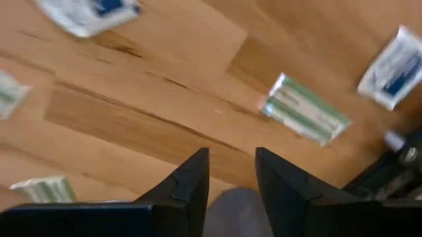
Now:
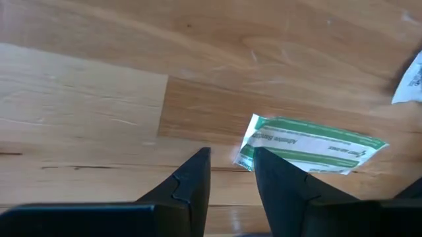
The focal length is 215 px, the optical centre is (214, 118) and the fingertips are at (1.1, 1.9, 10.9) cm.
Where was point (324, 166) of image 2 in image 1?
[312, 132]
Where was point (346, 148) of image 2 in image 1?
[327, 119]
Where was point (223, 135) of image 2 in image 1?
[260, 84]
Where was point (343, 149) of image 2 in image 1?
[325, 120]
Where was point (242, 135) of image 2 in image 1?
[270, 88]
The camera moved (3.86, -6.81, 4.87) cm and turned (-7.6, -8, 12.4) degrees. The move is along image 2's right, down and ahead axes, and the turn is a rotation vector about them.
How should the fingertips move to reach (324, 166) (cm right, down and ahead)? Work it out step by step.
In image 1: (312, 132)
Lens distortion: small
With the camera's turn undone = (312, 132) rotated by (7.6, 8, -12.4) degrees = (349, 77)
Shift in y = 77 - 166 = -89 px
Pixels from centre = 77 - 118 = -41 px
Depth = (focal length * move down - pixels from centre * move ahead) / shift = (215 * (-6.81) - (-41) * 4.87) / (-89) = (-1464.15 - (-199.67)) / (-89) = -1264.48 / (-89) = 14.2 cm
Right of the camera = (x - centre x) * depth / focal length = (324 - 214) * 14.2 / 215 = 7.3 cm
Down from the camera = (y - centre y) * depth / focal length = (166 - 118) * 14.2 / 215 = 3.2 cm
From the fingertips = (right, down, depth) - fingertips = (7.3, 3.2, 14.2) - (1.1, 1.9, 10.9) = (6.2, 1.3, 3.3) cm
Between the fingers? no
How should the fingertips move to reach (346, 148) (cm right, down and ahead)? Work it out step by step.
In image 1: (327, 119)
Lens distortion: small
With the camera's turn undone = (327, 119) rotated by (7.6, 8, -12.4) degrees = (365, 59)
Shift in y = 59 - 148 = -89 px
Pixels from centre = 59 - 118 = -59 px
Depth = (focal length * move down - pixels from centre * move ahead) / shift = (215 * (-6.81) - (-59) * 4.87) / (-89) = (-1464.15 - (-287.33)) / (-89) = -1176.82 / (-89) = 13.2 cm
Right of the camera = (x - centre x) * depth / focal length = (346 - 214) * 13.2 / 215 = 8.1 cm
Down from the camera = (y - centre y) * depth / focal length = (148 - 118) * 13.2 / 215 = 1.8 cm
From the fingertips = (right, down, depth) - fingertips = (8.1, 1.8, 13.2) - (1.1, 1.9, 10.9) = (7.0, -0.1, 2.3) cm
Between the fingers? no
